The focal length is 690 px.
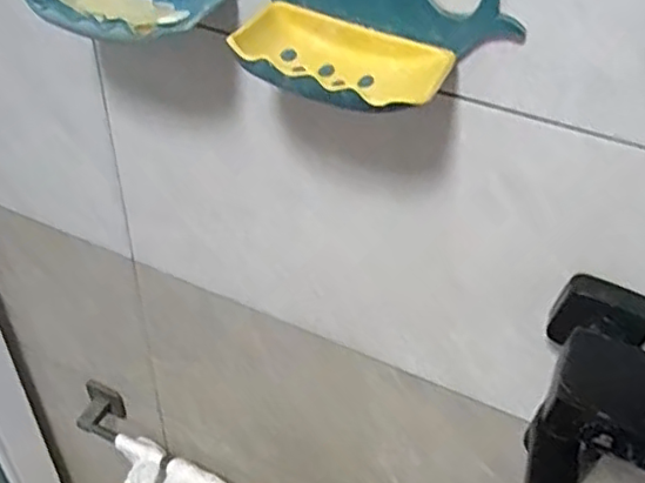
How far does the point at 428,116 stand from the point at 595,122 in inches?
4.13

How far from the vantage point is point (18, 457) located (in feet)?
3.764

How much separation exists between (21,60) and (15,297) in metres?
0.395

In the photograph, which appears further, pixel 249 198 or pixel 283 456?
pixel 283 456

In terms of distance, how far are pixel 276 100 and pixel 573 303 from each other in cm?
26.0

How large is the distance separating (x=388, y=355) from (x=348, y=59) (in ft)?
1.014

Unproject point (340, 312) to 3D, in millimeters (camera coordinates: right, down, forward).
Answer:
(16, 66, 647)

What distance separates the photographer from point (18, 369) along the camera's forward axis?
1.036 metres

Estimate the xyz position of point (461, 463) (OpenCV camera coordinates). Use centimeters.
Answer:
(14.7, 23.7, 75.2)

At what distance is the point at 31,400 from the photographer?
1.079 meters

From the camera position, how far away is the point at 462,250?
1.822 feet

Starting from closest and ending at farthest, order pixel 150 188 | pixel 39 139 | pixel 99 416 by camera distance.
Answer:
pixel 150 188 → pixel 39 139 → pixel 99 416

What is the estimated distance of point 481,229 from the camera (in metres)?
0.538

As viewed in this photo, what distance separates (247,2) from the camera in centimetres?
48.4

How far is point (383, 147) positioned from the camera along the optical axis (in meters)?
0.501

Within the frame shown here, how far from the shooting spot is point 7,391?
1.088 metres

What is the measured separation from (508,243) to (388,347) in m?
0.170

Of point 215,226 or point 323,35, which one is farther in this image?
point 215,226

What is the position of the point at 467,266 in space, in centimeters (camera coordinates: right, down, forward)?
(11.5, 2.0, 56.2)

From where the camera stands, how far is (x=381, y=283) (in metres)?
0.602

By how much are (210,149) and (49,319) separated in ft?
1.671

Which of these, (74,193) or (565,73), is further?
(74,193)

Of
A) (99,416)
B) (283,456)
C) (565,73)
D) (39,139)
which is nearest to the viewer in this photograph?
(565,73)
